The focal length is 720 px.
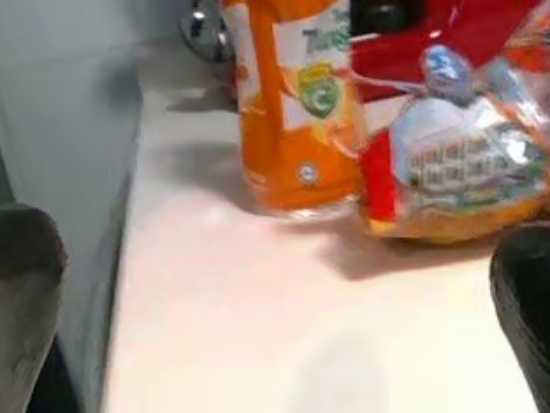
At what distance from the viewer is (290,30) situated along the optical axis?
0.926ft

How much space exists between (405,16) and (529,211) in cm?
28.7

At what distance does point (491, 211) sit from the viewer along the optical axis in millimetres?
232

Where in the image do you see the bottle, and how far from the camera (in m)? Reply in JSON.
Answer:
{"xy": [285, 11], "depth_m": 0.279}

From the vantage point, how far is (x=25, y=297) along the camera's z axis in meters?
0.08

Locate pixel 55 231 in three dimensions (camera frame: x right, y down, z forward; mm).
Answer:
(-32, 4, 102)

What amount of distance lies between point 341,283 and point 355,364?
45mm

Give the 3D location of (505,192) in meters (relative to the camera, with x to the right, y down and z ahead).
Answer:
(0.070, -0.004, 0.226)

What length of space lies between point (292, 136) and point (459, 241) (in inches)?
3.29

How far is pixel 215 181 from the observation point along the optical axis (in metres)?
0.35

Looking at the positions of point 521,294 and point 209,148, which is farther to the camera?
point 209,148

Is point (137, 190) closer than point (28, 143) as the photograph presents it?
Yes

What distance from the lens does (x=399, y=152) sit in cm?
22.4

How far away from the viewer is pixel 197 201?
329mm

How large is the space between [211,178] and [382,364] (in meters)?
0.19

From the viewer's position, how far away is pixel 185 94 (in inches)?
22.86

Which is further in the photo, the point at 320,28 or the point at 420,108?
the point at 320,28

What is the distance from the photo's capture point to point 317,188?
299 millimetres
